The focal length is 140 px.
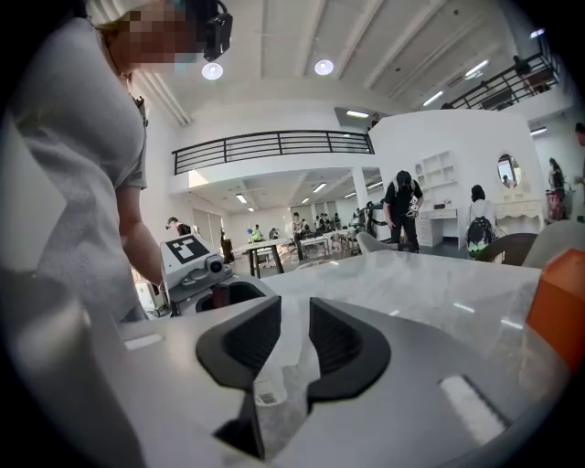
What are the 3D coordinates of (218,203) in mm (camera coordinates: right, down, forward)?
(-3503, -1176, 5655)

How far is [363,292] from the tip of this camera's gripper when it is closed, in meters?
0.28

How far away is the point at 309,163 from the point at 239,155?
6.294 ft

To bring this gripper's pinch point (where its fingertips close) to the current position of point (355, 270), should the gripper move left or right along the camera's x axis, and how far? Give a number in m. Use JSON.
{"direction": "right", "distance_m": 0.211}

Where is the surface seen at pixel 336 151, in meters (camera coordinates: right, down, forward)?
(1.271, -2.447, 3.884)

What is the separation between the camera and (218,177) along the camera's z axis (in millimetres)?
3070

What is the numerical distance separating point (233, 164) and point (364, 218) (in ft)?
11.62

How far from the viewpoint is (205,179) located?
300.2cm

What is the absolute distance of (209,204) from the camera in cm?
528.7

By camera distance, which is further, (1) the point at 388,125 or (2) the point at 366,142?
(2) the point at 366,142

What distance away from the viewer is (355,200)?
684.6cm

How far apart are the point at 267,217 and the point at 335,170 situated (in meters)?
4.36

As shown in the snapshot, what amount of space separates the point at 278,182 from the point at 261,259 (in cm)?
258.0

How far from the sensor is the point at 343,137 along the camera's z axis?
3.81 m

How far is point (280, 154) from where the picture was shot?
334.2 cm

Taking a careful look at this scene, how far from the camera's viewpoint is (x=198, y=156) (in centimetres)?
309.5

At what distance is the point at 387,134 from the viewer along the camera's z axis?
9.931 feet

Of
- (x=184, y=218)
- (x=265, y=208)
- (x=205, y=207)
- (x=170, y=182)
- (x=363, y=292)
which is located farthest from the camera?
(x=265, y=208)

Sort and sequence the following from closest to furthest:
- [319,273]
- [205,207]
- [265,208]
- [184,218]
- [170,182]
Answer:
[319,273] < [170,182] < [184,218] < [205,207] < [265,208]

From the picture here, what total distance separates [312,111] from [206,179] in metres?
3.93

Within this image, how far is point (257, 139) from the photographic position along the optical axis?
337.4 cm

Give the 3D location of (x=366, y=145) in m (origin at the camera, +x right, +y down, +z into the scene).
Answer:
(2.398, -2.838, 3.952)

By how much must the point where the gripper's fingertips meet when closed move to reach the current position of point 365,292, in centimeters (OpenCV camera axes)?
(17.6, 10.3, 19.4)

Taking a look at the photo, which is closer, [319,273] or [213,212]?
[319,273]

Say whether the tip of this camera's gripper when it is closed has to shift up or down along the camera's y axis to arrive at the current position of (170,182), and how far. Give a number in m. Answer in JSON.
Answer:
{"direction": "up", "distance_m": 1.301}

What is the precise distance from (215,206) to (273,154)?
4.06 metres

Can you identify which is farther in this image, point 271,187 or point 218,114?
point 271,187
